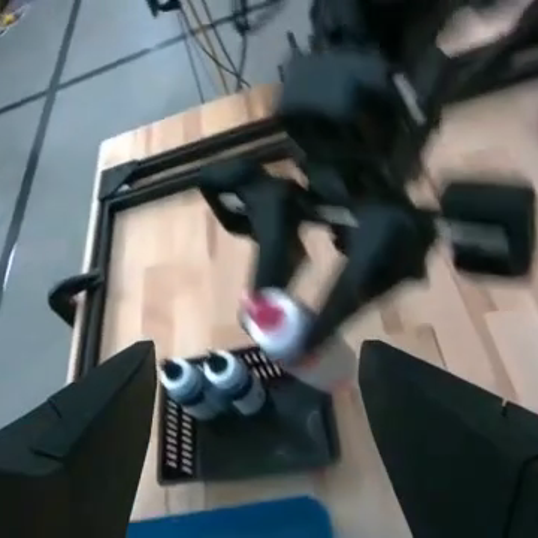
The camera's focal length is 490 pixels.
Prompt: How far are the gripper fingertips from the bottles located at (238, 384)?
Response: approx 297 millimeters

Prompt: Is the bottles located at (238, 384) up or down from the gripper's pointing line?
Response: down

